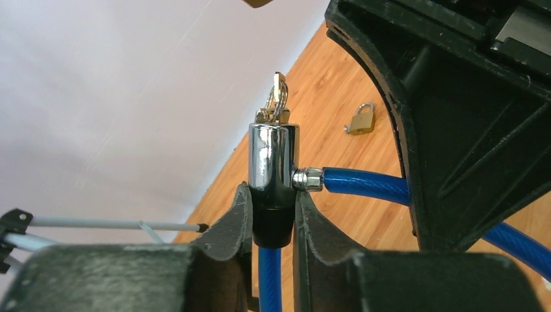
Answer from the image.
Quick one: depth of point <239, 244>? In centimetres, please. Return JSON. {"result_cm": 7.5}
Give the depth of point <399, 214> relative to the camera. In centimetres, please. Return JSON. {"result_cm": 32.6}
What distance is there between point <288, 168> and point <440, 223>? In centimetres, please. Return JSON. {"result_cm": 6.8}
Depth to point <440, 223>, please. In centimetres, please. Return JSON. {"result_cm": 11.7}
